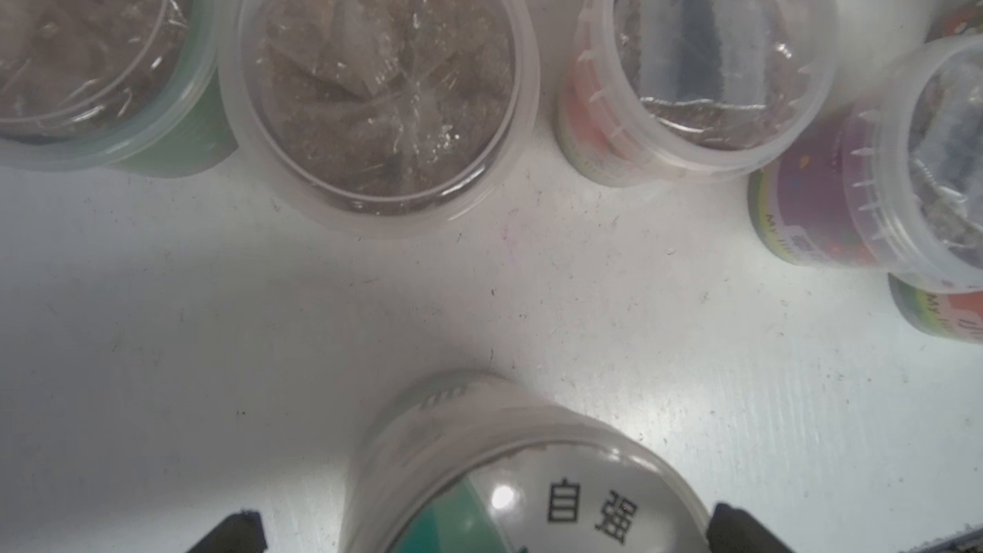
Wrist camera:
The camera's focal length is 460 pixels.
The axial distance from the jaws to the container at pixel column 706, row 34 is 0.09 metres.
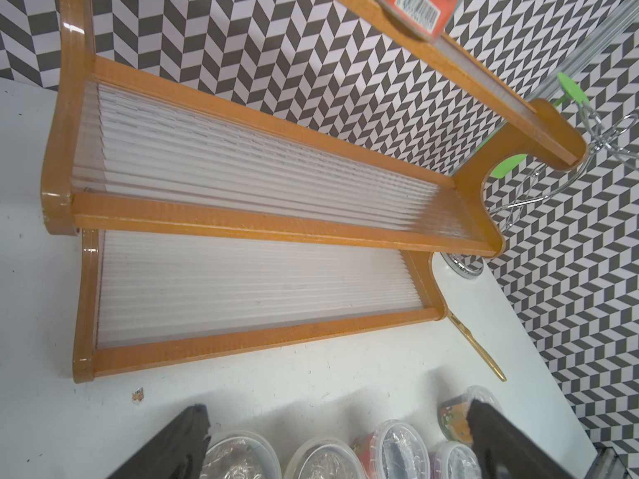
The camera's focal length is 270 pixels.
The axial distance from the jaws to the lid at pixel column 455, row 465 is 0.12 metres.
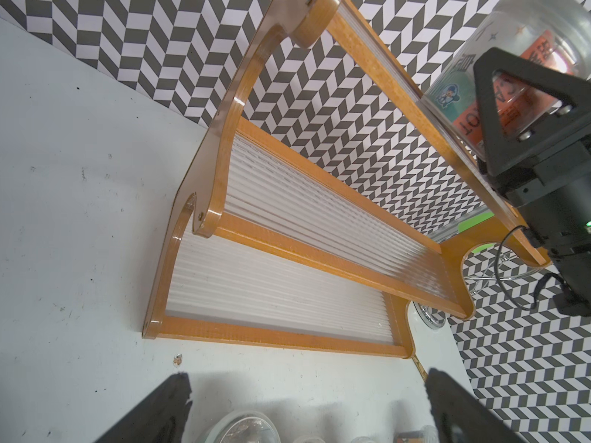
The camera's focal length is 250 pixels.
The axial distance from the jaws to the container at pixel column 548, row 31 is 0.14 metres.
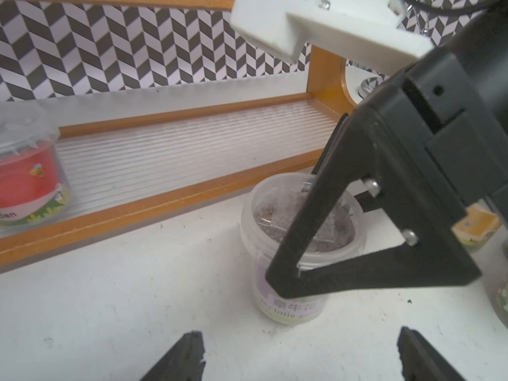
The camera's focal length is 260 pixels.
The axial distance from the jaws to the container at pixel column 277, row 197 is 0.09 metres.
